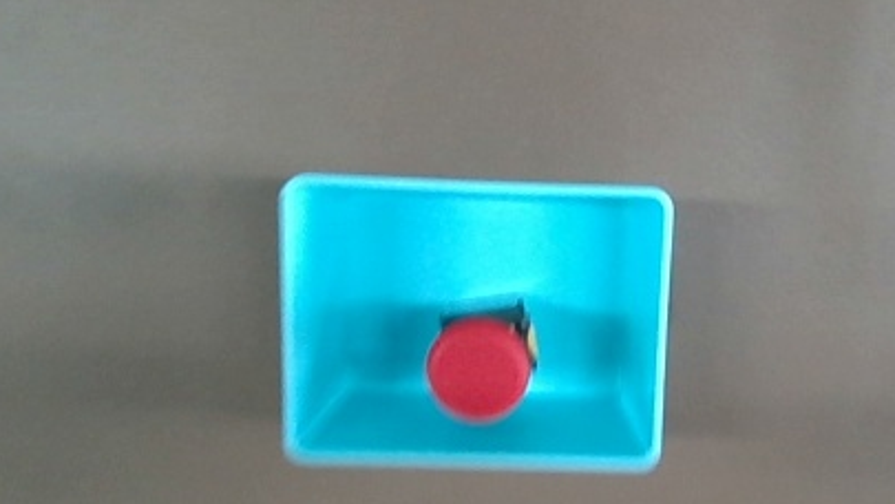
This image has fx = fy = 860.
Hey, how wide's the red button seen at 478,361?
[A] 4cm [B] 24cm [C] 7cm [D] 13cm
A

What's the camera depth reading for the red button seen at 478,361?
[A] 31cm [B] 7cm [C] 19cm [D] 12cm
A

